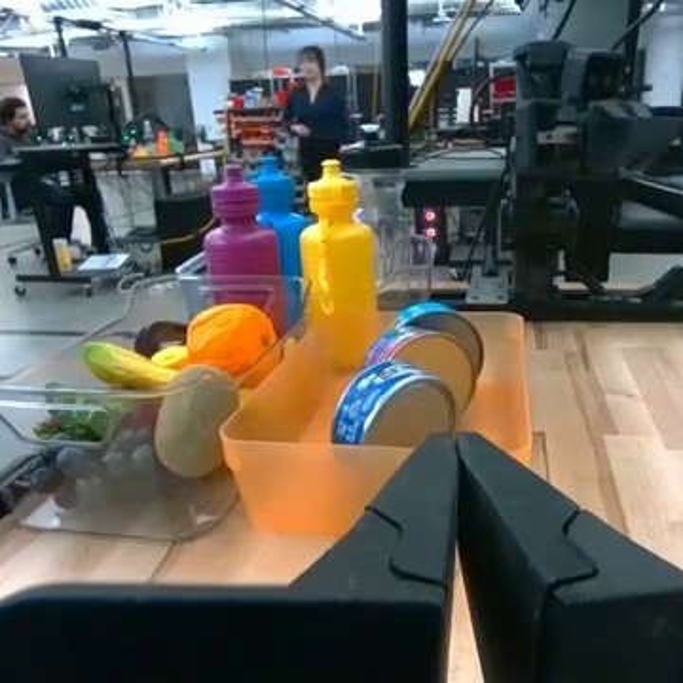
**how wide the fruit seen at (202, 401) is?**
The fruit seen at (202, 401) is roughly 38 mm across.

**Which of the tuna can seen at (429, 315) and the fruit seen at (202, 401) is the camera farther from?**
Of the tuna can seen at (429, 315) and the fruit seen at (202, 401), the one with the larger depth is the tuna can.

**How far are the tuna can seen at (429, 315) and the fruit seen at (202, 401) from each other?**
From the tuna can seen at (429, 315) to the fruit seen at (202, 401) it is 200 mm.

